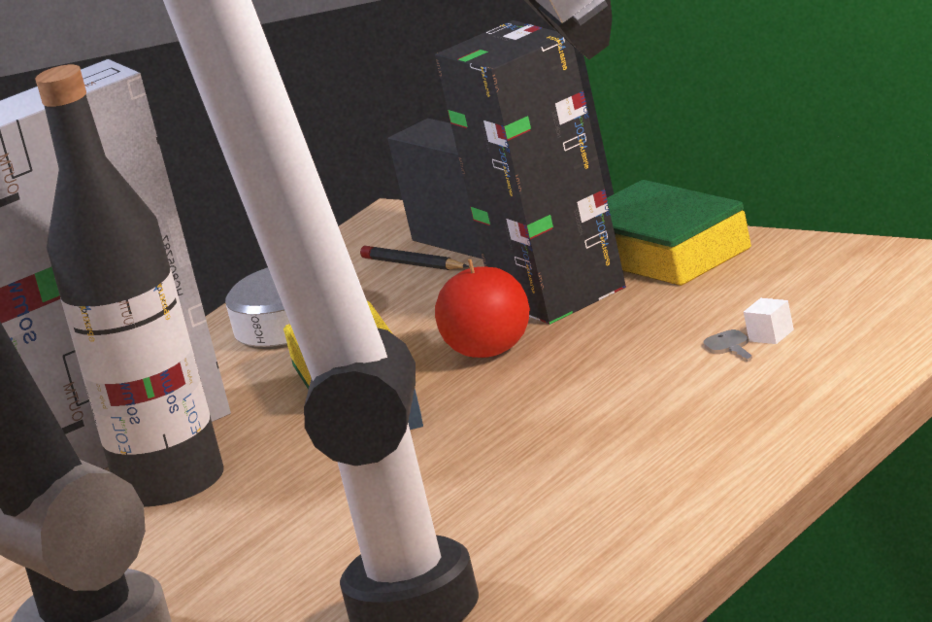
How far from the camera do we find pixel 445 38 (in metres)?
5.58

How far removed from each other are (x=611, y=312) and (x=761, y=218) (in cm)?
51.5

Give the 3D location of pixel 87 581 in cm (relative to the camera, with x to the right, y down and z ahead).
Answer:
(-23.1, 16.5, 228.8)

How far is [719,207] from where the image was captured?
2706mm

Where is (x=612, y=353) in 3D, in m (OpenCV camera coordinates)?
(0.101, 0.029, 2.602)

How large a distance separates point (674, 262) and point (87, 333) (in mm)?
443

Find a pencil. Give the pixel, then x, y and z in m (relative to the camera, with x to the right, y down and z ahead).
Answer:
(411, 258), at (-0.041, -0.040, 2.828)

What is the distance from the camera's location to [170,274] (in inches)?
98.66

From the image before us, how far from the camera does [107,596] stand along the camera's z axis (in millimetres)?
2314

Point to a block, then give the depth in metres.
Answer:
[768,321], 2.551 metres

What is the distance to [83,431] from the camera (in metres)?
2.60

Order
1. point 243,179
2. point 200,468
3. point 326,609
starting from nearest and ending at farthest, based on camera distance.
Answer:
point 243,179
point 326,609
point 200,468

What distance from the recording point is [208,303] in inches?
189.46

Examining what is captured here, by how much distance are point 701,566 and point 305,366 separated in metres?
0.45

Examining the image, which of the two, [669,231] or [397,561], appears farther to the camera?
[669,231]

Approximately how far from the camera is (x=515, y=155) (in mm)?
2624

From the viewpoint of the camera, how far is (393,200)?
9.739ft

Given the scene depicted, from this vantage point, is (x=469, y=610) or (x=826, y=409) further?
(x=826, y=409)

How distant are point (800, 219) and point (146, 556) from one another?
859mm
